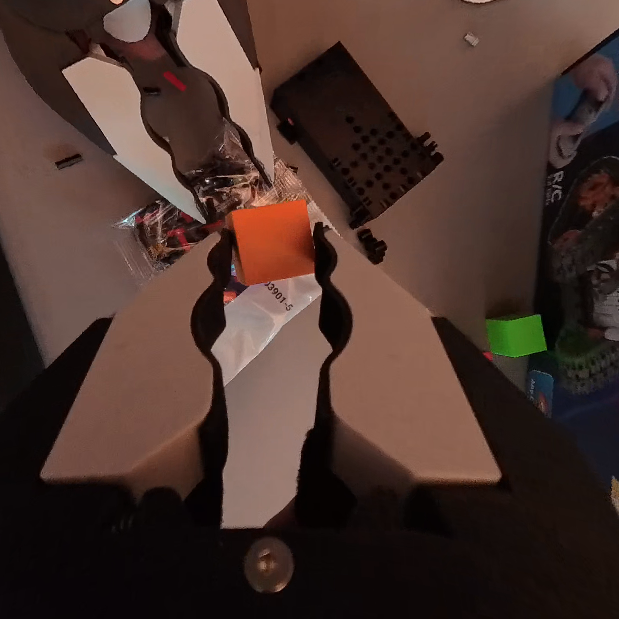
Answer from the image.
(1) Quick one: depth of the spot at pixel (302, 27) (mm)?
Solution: 279
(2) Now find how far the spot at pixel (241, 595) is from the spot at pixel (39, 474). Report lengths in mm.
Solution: 35
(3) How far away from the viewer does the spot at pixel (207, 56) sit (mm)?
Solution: 177
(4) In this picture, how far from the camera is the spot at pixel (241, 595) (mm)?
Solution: 49
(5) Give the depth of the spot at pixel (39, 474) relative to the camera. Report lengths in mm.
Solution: 62
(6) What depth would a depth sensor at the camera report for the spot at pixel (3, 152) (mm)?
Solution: 242
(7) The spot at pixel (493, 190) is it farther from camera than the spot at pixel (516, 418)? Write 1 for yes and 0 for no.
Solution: 1
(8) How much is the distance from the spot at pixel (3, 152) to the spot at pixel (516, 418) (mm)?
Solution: 306
